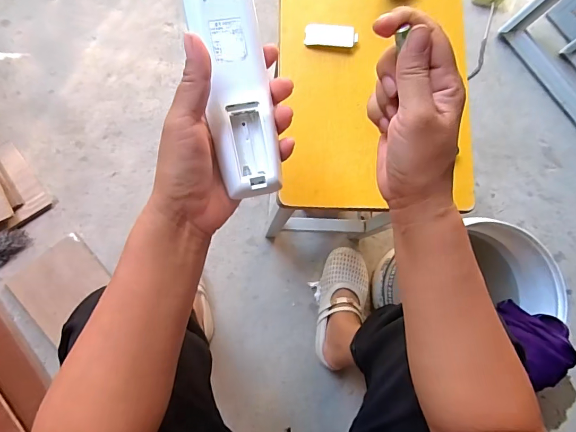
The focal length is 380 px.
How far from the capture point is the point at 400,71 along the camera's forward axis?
258mm

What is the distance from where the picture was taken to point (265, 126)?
11.25 inches

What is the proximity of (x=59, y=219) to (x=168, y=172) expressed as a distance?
0.699 metres

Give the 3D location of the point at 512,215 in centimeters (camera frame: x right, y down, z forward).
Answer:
(53.2, 0.0, 91.5)

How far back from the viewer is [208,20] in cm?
27.6

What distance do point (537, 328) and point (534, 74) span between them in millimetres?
656

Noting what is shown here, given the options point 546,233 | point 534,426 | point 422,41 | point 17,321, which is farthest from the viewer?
point 546,233

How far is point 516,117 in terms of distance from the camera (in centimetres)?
93.4

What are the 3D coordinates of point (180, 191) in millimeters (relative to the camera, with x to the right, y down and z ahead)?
(-74, -17, 260)

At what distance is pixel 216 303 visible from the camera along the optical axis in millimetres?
828

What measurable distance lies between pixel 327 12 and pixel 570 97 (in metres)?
0.801

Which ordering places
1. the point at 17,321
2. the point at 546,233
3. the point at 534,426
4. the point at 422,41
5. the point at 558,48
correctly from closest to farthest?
the point at 422,41 → the point at 534,426 → the point at 17,321 → the point at 546,233 → the point at 558,48

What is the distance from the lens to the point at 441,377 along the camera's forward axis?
0.301m

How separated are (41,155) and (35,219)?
5.62 inches

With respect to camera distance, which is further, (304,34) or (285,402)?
(285,402)

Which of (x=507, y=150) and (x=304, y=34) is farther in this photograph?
(x=507, y=150)

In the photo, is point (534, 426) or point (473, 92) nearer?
point (534, 426)

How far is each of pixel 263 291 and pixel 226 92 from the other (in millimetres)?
619

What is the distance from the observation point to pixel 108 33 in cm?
90.3

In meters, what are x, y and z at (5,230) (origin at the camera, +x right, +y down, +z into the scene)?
(-0.592, 0.030, 0.785)

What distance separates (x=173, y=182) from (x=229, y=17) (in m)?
0.128

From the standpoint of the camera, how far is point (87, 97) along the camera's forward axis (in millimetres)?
881

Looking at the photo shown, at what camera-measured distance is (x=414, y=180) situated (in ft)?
0.870
